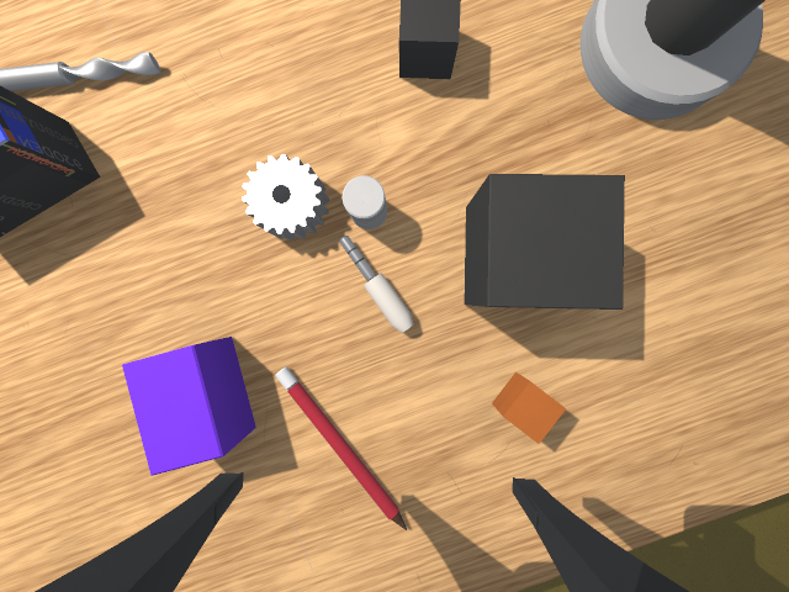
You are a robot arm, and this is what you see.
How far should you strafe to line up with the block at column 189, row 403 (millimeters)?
Left 94 millimeters
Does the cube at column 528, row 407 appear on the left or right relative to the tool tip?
Right
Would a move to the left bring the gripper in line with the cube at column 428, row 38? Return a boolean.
False
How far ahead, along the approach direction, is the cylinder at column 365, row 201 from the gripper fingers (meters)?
Roughly 0.059 meters
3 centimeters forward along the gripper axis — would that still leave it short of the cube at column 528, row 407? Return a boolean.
True
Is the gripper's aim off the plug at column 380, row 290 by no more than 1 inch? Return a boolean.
False
